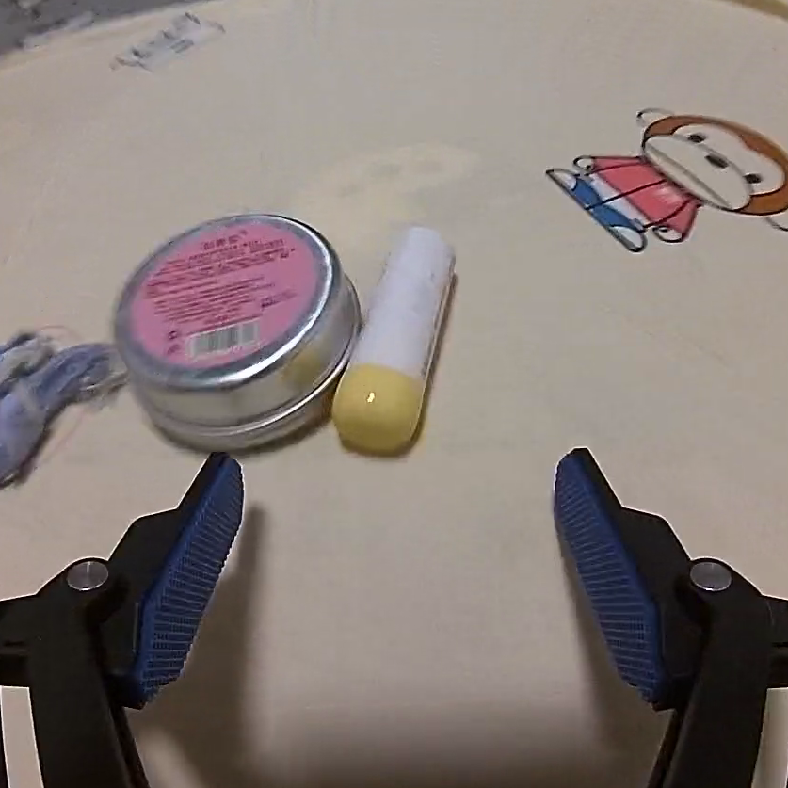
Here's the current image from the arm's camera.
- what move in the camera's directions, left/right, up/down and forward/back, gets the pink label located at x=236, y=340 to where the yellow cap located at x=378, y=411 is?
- Right by 3.4 cm, down by 1.6 cm, back by 0.3 cm
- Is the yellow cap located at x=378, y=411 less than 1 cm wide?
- No
